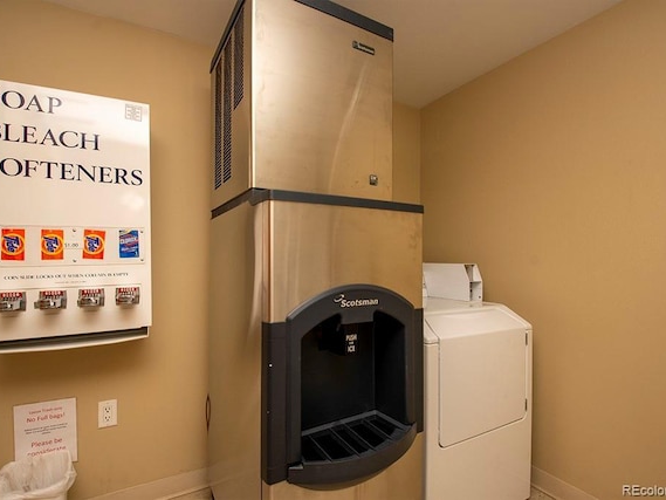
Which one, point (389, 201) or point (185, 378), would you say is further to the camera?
point (185, 378)

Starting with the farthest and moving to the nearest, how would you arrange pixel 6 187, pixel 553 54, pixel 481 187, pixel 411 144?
pixel 411 144, pixel 481 187, pixel 553 54, pixel 6 187

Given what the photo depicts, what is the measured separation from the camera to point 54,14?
1.33 metres

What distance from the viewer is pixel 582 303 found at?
60.2 inches

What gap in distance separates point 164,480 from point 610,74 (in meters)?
2.68

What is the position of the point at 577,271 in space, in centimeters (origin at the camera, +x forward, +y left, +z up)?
(155, -112, -10)

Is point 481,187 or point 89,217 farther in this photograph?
point 481,187

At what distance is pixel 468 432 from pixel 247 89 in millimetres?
1522

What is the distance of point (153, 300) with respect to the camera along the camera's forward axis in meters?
1.49

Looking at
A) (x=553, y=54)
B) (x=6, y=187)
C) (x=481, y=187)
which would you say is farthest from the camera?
(x=481, y=187)

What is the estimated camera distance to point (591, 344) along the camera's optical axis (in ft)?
4.92

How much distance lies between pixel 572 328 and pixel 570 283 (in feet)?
0.68

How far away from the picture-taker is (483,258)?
1.98 metres

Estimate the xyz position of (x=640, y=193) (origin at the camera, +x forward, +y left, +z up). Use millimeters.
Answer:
(1360, -1237, 226)

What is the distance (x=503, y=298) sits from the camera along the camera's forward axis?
186 centimetres

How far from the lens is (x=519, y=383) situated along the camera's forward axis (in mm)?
1520

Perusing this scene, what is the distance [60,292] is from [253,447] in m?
0.84

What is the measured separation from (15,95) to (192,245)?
81 cm

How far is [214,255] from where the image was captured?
55.8 inches

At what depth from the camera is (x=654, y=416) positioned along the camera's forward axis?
131cm

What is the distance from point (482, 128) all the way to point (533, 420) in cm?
163

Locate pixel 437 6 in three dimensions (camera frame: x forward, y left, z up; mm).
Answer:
(1420, -445, 1046)

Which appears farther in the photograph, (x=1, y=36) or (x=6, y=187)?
(x=1, y=36)
